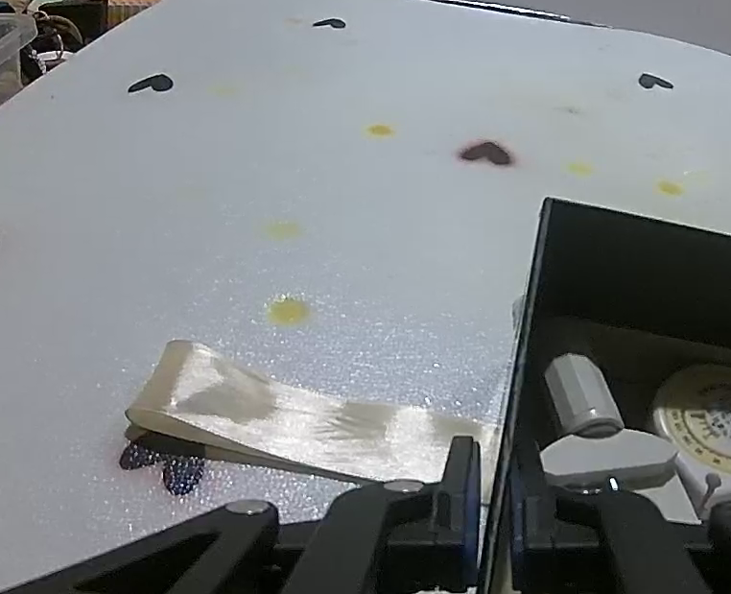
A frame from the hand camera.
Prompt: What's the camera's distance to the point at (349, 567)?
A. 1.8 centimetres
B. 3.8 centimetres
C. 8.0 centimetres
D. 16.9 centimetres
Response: C.

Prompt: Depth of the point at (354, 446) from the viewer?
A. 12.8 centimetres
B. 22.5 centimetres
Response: B.

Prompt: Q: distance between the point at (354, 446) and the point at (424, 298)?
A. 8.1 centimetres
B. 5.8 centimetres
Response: A.

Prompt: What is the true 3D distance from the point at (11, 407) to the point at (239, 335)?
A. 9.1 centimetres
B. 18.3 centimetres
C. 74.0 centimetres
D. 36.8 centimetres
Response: A.

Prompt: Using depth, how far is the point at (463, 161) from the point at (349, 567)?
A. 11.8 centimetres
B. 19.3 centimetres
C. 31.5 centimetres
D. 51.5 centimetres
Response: C.

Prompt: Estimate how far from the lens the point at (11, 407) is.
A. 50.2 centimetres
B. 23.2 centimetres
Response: B.

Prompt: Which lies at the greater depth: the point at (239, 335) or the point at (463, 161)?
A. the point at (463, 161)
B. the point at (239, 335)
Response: A.

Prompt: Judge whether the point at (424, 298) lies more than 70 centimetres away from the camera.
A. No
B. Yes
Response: A.

